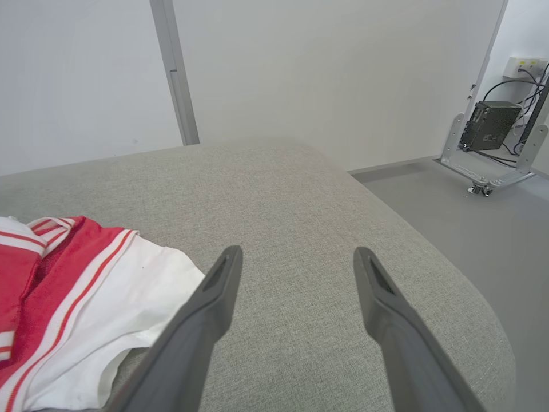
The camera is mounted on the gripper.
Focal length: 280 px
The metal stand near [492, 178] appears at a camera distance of 1.003 meters.
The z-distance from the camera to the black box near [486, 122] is 1.086 meters.
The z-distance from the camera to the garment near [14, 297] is 0.196 meters.
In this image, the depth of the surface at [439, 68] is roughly 0.796 meters.
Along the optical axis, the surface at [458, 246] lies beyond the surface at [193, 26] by 0.247 meters.
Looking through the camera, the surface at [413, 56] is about 0.748 meters away.
